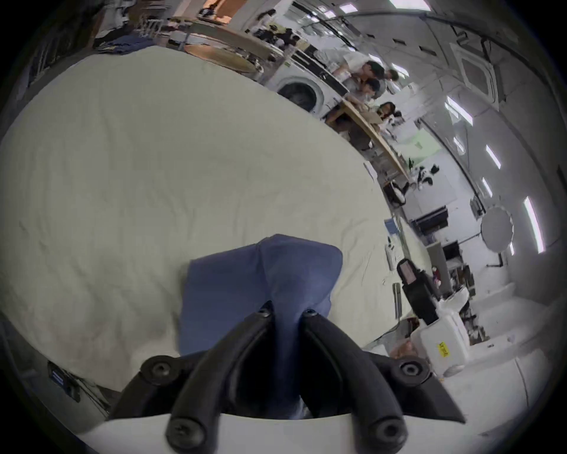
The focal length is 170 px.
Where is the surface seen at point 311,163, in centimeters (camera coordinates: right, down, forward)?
(9.4, -21.8, 54.2)

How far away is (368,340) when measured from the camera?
378 mm

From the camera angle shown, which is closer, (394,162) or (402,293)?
(402,293)

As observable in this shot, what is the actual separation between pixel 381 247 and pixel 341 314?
16.90 inches

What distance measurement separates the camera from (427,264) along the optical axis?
216.9 centimetres

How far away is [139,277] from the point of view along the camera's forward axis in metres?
0.162

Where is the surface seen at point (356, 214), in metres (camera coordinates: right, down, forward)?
(0.279, -0.049, 0.602)

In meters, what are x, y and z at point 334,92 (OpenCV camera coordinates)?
(0.418, -1.114, 1.058)

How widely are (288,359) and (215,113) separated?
51.0 cm

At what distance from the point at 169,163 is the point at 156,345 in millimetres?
290

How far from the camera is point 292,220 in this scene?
375 mm

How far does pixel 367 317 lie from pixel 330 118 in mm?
1631

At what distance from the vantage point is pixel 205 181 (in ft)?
0.910

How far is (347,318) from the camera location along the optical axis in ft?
1.187

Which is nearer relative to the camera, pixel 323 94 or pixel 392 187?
pixel 323 94

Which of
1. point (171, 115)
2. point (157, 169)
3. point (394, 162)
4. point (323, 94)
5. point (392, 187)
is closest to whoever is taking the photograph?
point (157, 169)

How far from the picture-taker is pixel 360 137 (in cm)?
210.7

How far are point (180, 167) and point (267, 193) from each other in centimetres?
18.6

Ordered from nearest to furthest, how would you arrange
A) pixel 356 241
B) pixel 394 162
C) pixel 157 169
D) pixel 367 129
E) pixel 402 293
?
pixel 157 169 < pixel 356 241 < pixel 402 293 < pixel 367 129 < pixel 394 162

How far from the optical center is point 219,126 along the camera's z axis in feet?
1.154

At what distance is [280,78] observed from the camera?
963mm

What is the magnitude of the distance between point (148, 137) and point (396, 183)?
4.644 m

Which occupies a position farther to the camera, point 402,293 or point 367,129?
point 367,129
